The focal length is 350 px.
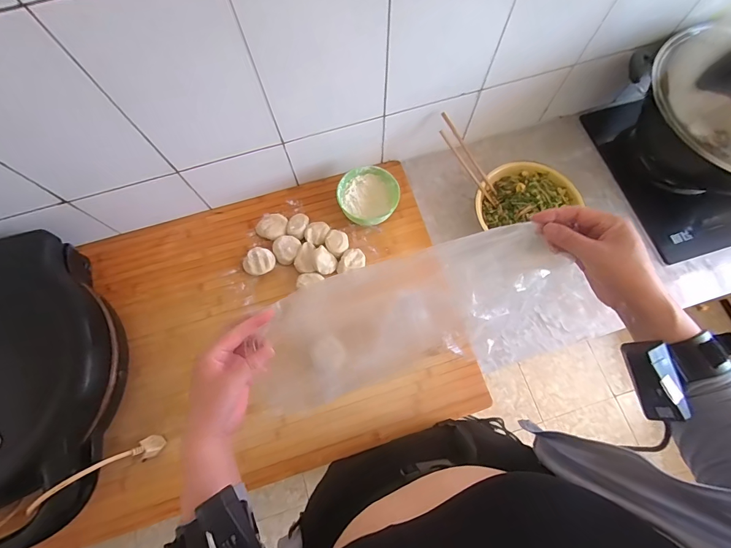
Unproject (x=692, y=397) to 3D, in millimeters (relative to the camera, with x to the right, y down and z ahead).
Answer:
(296, 112, 318)

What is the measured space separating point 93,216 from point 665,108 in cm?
110.6

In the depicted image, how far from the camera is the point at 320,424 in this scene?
2.142 feet

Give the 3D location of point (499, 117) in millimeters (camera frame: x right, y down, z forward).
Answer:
(312, -364, 818)

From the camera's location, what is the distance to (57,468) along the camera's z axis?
52.0cm

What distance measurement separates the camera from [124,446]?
64.8cm

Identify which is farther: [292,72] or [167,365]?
[167,365]

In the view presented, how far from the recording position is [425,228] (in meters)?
0.77

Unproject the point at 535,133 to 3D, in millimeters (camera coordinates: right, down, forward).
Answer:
(419, -346, 864)

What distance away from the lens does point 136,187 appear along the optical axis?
69.3cm

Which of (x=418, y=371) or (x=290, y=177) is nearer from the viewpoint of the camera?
(x=418, y=371)

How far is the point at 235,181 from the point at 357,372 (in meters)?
0.48

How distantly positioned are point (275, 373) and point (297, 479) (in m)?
0.83

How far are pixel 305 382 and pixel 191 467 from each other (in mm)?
332

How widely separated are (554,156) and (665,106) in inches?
8.91

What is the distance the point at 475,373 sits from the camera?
2.207ft

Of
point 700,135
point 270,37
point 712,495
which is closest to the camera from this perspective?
point 712,495

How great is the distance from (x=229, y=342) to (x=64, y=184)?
1.531 feet

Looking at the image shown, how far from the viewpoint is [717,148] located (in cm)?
61.4

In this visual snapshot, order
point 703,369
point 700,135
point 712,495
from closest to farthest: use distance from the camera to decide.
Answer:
1. point 712,495
2. point 703,369
3. point 700,135

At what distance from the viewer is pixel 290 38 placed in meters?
0.56

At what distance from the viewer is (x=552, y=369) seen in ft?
4.73
